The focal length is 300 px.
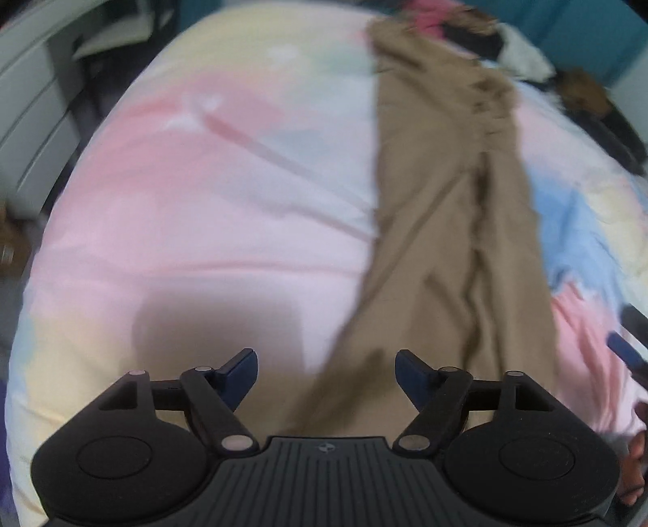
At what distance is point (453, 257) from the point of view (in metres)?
0.227

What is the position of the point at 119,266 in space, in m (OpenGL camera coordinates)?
(-0.143, 0.010, -0.173)

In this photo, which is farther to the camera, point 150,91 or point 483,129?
point 483,129

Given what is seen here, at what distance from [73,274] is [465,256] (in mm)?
305

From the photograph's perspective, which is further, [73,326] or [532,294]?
[532,294]

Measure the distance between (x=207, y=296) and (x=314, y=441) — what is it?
0.468 feet

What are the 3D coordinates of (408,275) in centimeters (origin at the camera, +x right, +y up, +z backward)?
(5.8, 0.5, -21.3)

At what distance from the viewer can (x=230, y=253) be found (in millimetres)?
196

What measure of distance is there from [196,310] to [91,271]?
0.292ft

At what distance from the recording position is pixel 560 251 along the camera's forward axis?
0.296 metres

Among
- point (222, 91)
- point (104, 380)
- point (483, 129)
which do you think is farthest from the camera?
point (483, 129)

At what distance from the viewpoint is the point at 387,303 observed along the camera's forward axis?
7.96 inches

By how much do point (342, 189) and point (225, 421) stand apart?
0.674 feet

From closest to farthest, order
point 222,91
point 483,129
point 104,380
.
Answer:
point 104,380 < point 222,91 < point 483,129

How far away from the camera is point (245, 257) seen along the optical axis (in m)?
0.196

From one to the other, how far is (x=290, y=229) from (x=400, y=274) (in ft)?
0.276

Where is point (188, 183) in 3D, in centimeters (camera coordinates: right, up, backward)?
(-10.8, 7.7, -21.0)

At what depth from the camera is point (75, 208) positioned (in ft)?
0.587

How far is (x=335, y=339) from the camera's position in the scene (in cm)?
18.9

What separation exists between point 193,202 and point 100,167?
0.364 ft

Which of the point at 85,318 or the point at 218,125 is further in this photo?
the point at 218,125

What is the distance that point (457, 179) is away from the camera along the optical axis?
0.859 feet

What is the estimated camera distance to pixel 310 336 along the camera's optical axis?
187 millimetres
